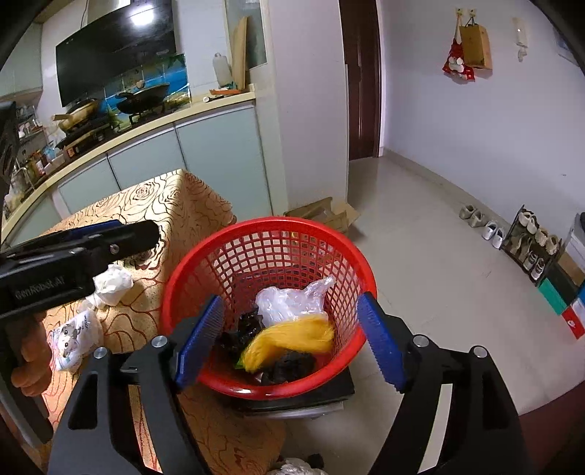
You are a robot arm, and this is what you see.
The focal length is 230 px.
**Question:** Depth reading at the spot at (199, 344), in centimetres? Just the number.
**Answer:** 8.2

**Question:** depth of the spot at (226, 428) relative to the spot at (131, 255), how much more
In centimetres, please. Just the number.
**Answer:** 10.0

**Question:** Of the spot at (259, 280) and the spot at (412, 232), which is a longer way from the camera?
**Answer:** spot at (412, 232)

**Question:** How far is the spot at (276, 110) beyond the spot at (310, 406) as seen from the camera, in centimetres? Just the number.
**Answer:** 45.6

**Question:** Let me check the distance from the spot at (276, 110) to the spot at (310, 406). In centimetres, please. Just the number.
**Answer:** 86.9

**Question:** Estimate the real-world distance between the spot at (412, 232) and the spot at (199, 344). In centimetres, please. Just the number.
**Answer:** 138.1

